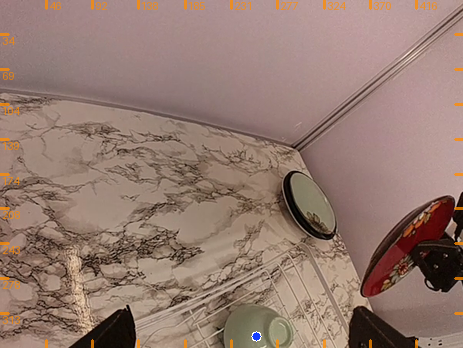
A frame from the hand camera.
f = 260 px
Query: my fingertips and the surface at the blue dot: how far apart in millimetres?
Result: 280
